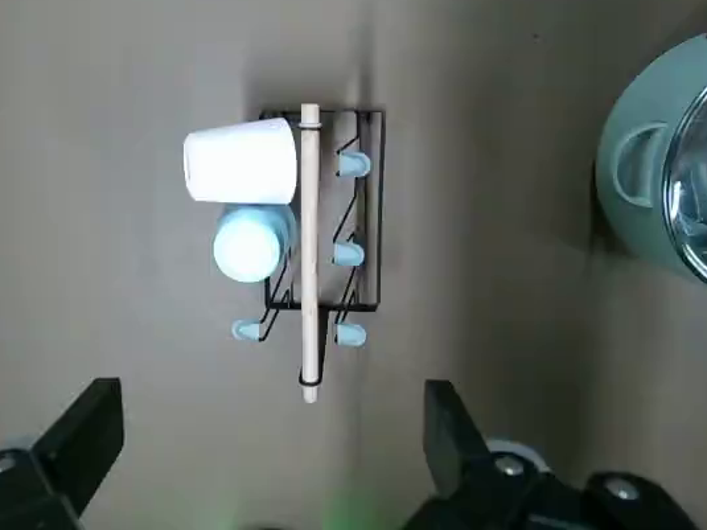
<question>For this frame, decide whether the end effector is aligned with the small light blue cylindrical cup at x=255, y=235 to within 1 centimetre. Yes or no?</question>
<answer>no</answer>
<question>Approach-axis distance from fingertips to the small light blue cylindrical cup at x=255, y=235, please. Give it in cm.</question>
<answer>26.8 centimetres</answer>
